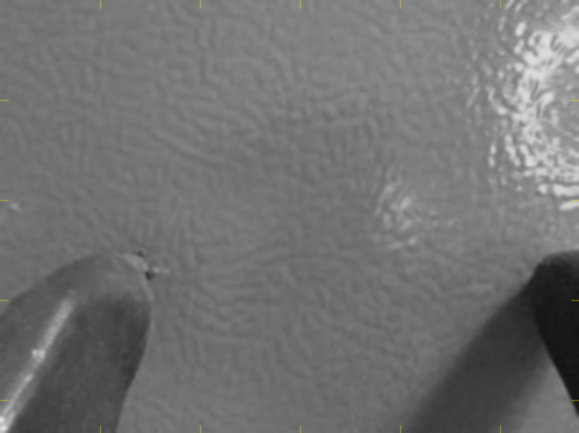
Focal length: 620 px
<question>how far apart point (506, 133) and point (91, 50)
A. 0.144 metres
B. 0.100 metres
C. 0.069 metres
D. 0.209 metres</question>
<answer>C</answer>
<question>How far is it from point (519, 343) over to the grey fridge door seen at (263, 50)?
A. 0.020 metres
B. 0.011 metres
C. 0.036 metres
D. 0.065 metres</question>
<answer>D</answer>
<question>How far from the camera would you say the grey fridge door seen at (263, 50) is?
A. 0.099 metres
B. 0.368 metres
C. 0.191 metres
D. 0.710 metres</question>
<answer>A</answer>
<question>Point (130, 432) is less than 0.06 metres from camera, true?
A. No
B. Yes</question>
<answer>A</answer>
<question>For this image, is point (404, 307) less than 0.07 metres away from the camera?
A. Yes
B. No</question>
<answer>B</answer>
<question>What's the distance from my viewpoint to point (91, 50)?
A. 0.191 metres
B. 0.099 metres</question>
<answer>B</answer>
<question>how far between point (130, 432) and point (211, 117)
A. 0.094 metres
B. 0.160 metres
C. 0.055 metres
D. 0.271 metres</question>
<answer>C</answer>
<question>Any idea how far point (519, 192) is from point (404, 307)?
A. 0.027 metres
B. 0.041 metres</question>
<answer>A</answer>
